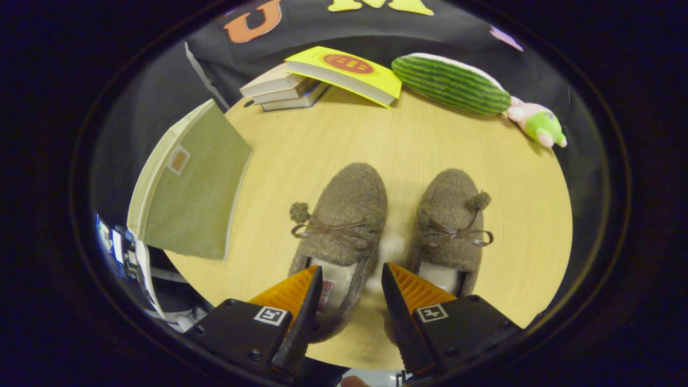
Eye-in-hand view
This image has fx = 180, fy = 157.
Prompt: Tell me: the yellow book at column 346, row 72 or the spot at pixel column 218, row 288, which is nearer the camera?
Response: That's the spot at pixel column 218, row 288.

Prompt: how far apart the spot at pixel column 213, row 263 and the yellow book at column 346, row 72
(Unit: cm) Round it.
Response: Somewhere around 50 cm.

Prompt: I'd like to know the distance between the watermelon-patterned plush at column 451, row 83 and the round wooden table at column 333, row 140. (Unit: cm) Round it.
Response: Around 29 cm.

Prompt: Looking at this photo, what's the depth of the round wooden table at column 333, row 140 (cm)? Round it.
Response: Approximately 31 cm.

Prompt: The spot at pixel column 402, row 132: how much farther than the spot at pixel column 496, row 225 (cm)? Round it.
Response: Something like 10 cm.

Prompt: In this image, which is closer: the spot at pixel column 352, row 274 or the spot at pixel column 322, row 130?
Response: The spot at pixel column 352, row 274, it seems.

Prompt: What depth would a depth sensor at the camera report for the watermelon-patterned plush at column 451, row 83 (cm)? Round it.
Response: Looks like 24 cm.

